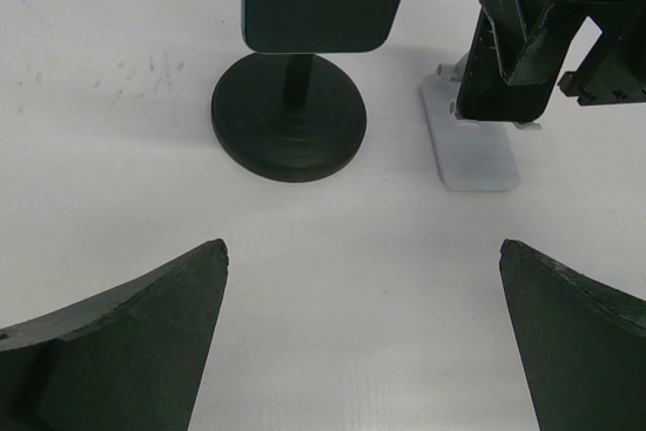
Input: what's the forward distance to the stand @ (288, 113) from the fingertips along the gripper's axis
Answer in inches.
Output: 6.5in more.
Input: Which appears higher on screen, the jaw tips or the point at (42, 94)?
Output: The point at (42, 94) is higher in the shot.
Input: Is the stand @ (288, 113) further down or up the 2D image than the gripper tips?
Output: In the 2D image, the stand @ (288, 113) appears further up.
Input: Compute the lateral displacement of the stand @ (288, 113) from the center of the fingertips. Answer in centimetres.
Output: Roughly 5.4cm left.
